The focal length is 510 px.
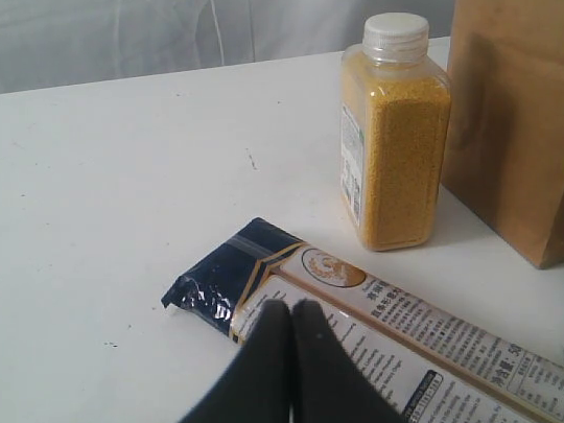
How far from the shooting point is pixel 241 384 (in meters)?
0.081

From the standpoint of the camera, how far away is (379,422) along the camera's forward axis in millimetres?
71

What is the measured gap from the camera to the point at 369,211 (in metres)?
0.352

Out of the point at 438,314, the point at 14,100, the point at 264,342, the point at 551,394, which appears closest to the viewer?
the point at 264,342

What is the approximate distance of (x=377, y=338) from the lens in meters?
0.280

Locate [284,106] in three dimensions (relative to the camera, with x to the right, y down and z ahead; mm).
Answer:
(3, -120, 583)

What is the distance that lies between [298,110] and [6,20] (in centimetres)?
43.4

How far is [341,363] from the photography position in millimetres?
89

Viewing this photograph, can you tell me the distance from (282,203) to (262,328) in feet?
1.099

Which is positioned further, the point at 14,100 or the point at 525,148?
the point at 14,100

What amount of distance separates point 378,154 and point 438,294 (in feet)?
0.336

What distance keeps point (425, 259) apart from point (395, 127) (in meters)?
0.110

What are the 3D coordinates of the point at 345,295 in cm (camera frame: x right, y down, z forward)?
(3.8, 5.0, 30.9)

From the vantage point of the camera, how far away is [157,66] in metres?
0.754

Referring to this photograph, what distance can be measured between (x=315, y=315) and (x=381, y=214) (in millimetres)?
254

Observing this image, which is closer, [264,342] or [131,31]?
[264,342]

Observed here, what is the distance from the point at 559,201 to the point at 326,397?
0.295 metres

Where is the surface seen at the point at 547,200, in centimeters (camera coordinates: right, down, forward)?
(16.8, -0.7, 32.7)

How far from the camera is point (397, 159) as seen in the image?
1.059 ft

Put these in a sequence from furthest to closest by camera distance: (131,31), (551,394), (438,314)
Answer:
(131,31), (438,314), (551,394)

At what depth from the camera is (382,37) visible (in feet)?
0.986

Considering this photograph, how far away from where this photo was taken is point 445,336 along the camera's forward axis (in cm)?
28.1
